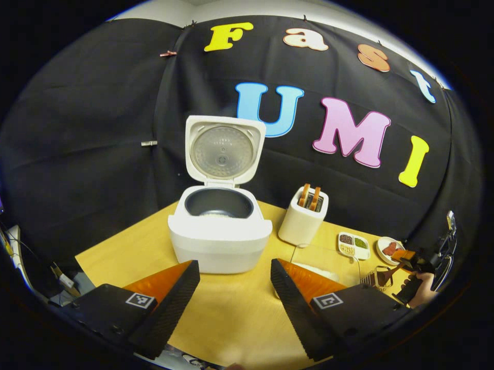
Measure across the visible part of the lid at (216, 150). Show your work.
True size ≈ 23.9 cm
Endpoints: (185, 148), (260, 153)
Apparent size = √((260 − 185)² + (153 − 148)²) = 75 px
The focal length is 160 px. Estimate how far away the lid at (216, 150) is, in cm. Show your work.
Distance = focal length × true size ÷ apparent size = 160 × 23.9 ÷ 75 = 51.0 cm
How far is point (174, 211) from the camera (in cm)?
65.3
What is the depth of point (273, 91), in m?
0.626
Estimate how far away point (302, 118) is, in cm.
62.8
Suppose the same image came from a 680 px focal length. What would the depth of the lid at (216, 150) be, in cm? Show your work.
Distance = focal length × true size ÷ apparent size = 680 × 23.9 ÷ 75 = 216.7 cm
